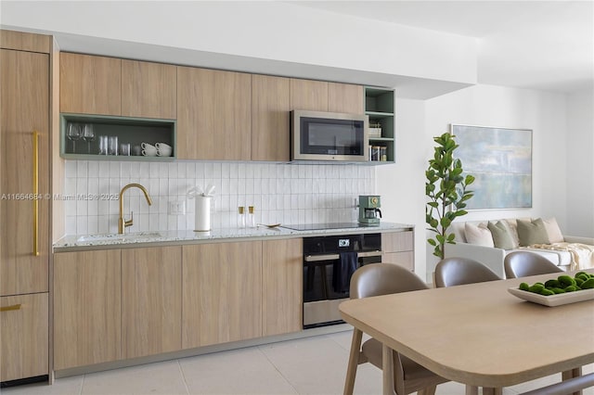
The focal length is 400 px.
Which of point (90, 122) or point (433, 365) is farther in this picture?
point (90, 122)

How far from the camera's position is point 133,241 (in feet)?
9.06

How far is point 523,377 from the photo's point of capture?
1.02 m

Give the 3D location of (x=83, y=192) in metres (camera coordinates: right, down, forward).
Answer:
(-1.69, -0.04, 3.19)

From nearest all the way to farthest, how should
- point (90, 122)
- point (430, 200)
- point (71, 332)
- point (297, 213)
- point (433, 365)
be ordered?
point (433, 365), point (71, 332), point (90, 122), point (297, 213), point (430, 200)

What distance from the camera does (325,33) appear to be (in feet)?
10.7

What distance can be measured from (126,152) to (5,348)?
151cm

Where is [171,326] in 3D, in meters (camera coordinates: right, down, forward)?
(-0.89, 0.92, 2.86)

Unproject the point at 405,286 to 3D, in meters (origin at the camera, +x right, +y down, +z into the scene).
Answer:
(0.57, 0.47, 2.13)

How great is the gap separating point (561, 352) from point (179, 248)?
2.36 meters

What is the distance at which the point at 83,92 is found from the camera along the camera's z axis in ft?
9.48

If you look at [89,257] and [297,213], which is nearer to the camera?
[89,257]

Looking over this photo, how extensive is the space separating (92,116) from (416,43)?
2739mm

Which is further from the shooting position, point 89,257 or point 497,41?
point 497,41

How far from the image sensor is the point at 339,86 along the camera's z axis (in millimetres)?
3727

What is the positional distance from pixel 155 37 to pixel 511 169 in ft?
16.7

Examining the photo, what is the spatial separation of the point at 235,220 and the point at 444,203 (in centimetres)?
241

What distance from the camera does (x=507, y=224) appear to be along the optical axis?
531 cm

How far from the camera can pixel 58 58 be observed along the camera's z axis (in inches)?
111

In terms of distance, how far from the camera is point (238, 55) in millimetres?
2996

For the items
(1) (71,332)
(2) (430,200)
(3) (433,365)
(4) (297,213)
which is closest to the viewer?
(3) (433,365)

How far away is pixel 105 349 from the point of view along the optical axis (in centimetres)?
270

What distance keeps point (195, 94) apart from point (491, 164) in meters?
4.29
